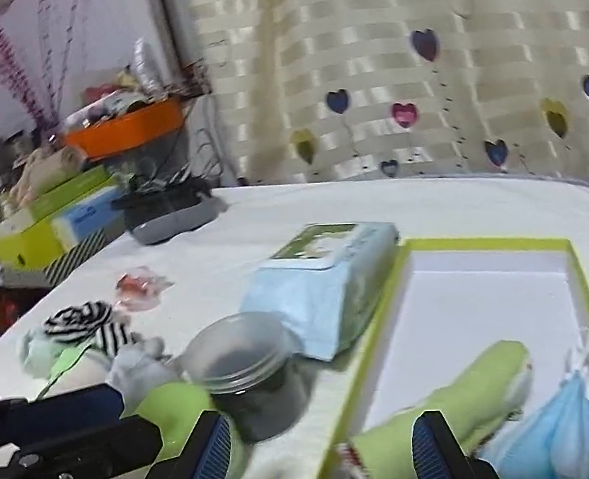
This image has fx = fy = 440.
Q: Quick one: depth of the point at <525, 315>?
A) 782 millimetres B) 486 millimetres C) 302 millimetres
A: C)
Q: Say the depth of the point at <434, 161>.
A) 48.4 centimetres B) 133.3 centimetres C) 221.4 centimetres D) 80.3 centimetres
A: D)
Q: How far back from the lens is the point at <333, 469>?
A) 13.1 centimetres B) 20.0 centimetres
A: B)
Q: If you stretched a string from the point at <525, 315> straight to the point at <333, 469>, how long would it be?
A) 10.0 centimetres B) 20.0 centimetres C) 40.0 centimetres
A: B)
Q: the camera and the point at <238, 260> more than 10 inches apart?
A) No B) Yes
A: B)
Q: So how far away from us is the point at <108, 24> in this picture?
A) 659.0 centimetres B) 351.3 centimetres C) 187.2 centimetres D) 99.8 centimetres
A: D)
